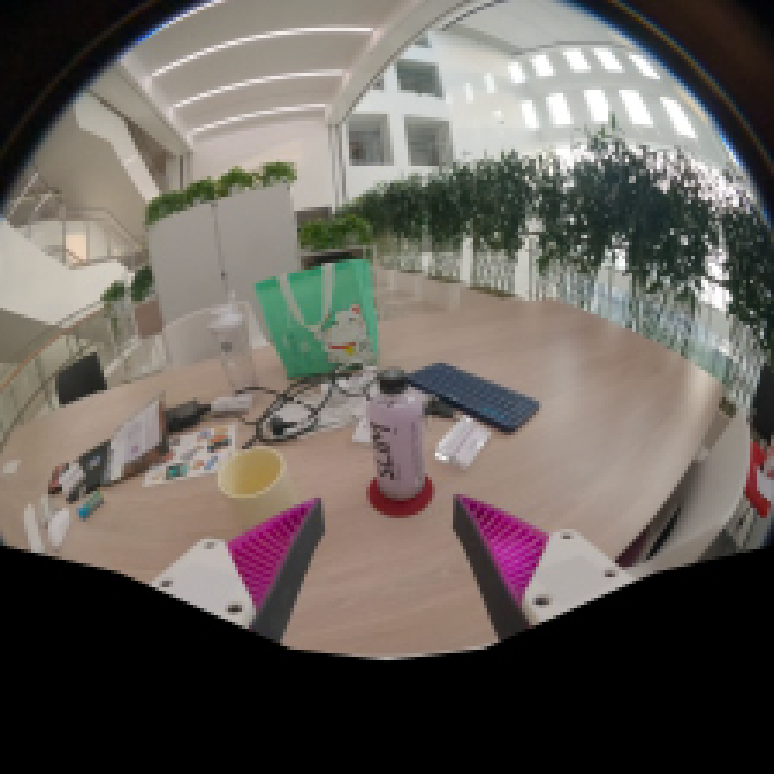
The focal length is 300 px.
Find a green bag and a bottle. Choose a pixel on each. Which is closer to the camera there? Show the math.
Green bag: pixel (323, 319), depth ≈ 66.6 cm
Bottle: pixel (395, 416), depth ≈ 32.2 cm
Depths: 32.2 < 66.6
Answer: bottle
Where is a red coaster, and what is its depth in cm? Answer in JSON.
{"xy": [419, 502], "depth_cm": 37.7}
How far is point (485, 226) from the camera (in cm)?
268.2
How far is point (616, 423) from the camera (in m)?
0.46
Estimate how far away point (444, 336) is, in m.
0.93
